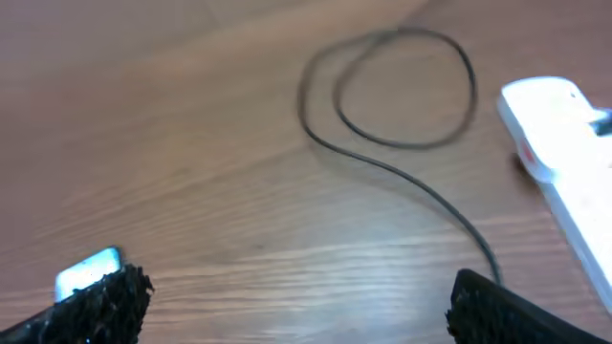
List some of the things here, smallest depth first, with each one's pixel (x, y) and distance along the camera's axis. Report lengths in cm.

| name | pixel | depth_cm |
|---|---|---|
| white power strip | [549, 119] | 26.7 |
| black cable | [377, 39] | 40.6 |

